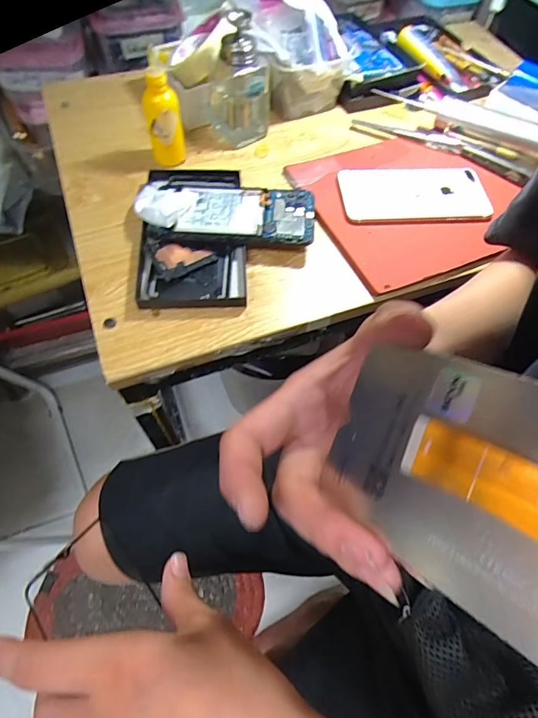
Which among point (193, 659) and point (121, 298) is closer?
point (193, 659)

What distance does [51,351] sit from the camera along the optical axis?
41.27 inches

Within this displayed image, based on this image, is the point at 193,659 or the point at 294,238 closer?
the point at 193,659

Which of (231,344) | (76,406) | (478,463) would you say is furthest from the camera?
(76,406)

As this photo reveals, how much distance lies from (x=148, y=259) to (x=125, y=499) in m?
0.232

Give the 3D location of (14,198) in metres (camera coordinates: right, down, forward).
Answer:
(-0.427, -0.268, 0.691)

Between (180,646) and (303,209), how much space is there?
365mm

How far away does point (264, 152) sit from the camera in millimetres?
497

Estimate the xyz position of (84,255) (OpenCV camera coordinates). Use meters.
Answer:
(-0.179, -0.100, 0.400)

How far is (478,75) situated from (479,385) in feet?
2.005

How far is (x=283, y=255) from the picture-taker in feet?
1.350

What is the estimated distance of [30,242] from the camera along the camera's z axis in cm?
87.2

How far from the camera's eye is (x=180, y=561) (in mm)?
281

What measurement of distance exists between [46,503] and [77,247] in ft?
2.653

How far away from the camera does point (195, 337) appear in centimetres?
36.0

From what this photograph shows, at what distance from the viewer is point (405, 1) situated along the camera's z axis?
0.712 meters

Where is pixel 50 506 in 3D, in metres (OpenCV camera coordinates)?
(-0.521, 0.351, 0.980)

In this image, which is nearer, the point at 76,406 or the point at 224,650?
the point at 224,650

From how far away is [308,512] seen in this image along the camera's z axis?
16.2 centimetres

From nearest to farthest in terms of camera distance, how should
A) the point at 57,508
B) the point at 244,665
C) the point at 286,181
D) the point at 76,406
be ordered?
the point at 244,665, the point at 286,181, the point at 57,508, the point at 76,406

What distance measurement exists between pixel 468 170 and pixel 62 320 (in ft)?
3.038

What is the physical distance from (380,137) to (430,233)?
0.163m

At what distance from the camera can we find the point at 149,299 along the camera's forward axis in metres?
0.363
